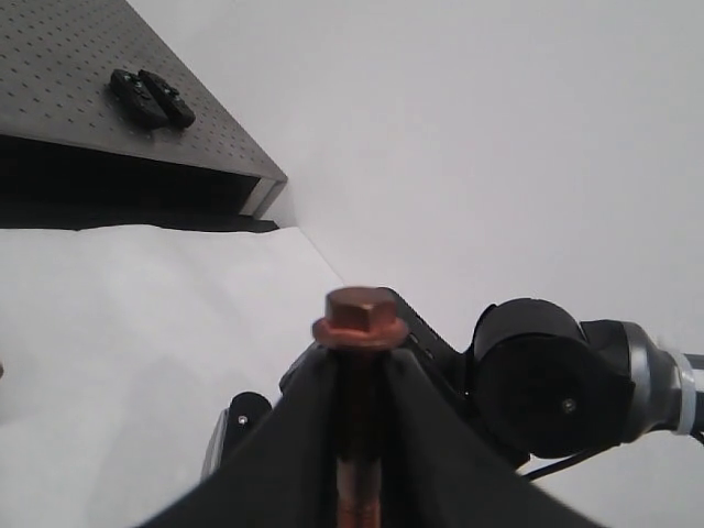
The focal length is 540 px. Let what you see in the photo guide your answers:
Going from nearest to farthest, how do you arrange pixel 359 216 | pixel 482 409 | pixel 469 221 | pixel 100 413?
pixel 482 409 → pixel 100 413 → pixel 469 221 → pixel 359 216

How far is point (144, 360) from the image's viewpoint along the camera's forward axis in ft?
1.48

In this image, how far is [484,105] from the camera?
705mm

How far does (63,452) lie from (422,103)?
1.915 ft

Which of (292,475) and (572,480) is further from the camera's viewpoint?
(572,480)

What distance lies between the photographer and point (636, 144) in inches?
24.43

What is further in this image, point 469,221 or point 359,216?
point 359,216

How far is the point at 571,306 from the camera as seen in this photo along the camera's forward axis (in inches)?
25.88

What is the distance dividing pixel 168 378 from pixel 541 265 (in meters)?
0.45

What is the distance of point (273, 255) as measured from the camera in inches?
28.80

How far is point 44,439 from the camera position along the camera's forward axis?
346 millimetres

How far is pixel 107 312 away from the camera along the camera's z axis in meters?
0.46

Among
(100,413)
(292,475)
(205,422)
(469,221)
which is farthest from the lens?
(469,221)

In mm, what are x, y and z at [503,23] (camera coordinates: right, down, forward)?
(190, -274, 691)

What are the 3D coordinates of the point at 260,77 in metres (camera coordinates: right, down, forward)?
(-0.149, -0.264, 0.880)

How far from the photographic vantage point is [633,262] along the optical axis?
0.62m

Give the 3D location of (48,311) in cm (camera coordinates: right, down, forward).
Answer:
(-23.5, 5.5, 42.4)

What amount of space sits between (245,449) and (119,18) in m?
0.99

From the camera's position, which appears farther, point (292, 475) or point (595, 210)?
point (595, 210)

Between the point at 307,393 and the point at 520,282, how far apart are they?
2.079 feet

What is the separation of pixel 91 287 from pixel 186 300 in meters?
0.09

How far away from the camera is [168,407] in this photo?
42.8 cm

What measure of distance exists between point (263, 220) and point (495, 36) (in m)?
0.42
